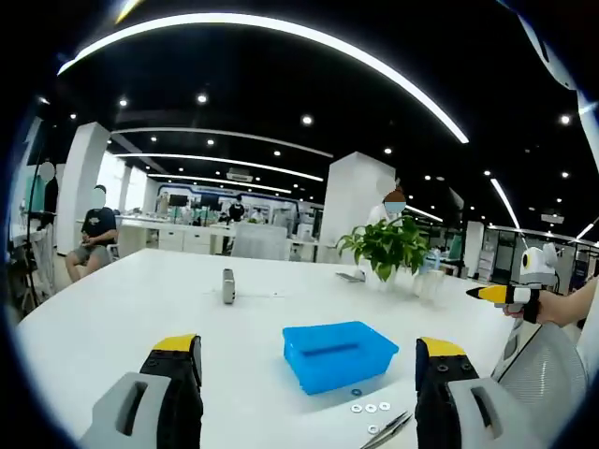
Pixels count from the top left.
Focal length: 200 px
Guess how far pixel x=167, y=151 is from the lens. About 344.0 centimeters.
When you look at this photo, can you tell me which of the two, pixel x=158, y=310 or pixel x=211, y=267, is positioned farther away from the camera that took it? Pixel x=211, y=267.
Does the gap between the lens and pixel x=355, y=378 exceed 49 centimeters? No.
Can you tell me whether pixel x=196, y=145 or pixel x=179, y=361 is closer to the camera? Pixel x=179, y=361.
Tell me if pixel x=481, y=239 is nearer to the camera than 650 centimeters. Yes.
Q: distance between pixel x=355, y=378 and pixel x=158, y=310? About 43.6 centimeters.
